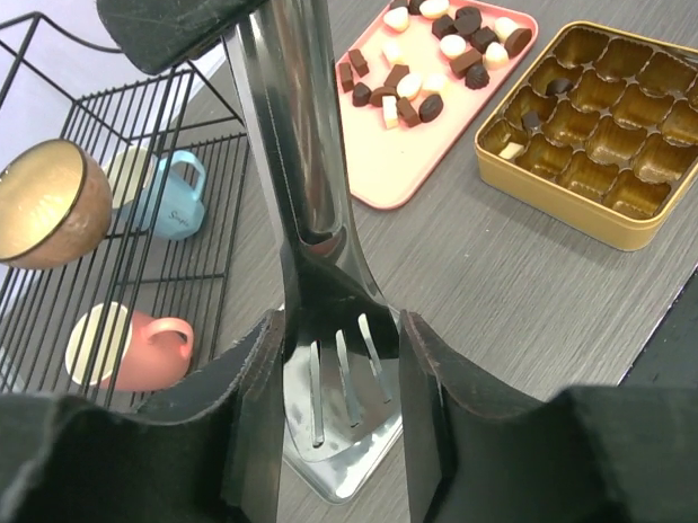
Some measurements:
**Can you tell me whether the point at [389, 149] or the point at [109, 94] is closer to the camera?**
the point at [389, 149]

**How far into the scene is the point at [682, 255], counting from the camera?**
around 389 mm

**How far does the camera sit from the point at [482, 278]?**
around 442 mm

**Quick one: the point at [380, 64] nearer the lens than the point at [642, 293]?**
no

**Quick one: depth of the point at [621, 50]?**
around 435 mm

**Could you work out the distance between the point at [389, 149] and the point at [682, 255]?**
around 318 mm

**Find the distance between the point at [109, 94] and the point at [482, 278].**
around 582 mm

